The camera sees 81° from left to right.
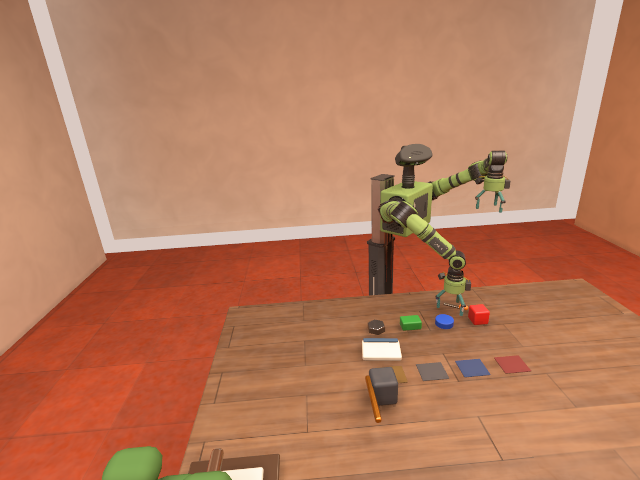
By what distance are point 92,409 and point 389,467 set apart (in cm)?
205.6

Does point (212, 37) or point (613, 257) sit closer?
point (613, 257)

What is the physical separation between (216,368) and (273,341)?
0.778 feet

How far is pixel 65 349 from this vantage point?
2.797m

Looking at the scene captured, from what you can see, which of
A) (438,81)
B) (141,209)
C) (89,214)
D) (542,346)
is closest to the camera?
(542,346)

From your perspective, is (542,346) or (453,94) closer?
(542,346)

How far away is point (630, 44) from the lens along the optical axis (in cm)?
359.3

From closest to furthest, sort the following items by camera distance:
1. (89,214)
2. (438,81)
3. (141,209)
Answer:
1. (89,214)
2. (438,81)
3. (141,209)

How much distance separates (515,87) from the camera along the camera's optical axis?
4.501 meters

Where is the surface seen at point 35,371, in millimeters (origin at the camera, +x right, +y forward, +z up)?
(-1981, 2586, -916)

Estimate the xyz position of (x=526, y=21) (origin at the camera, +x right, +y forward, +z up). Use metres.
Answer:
(2.356, 4.236, 2.493)

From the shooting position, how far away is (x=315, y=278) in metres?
3.616

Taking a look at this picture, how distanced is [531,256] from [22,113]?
4.904 m

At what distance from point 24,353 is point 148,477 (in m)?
2.877

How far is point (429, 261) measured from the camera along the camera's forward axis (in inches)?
150.37

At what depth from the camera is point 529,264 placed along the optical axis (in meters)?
3.640

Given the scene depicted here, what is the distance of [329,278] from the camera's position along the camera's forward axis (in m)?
3.600

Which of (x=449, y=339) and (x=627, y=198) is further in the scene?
(x=627, y=198)

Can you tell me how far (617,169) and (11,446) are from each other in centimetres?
543.0

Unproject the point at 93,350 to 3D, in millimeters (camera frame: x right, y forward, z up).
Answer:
(-1688, 2768, -824)

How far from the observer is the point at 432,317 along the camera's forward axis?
1562mm

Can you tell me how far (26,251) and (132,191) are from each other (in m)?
1.744

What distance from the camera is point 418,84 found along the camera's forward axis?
4.420 m
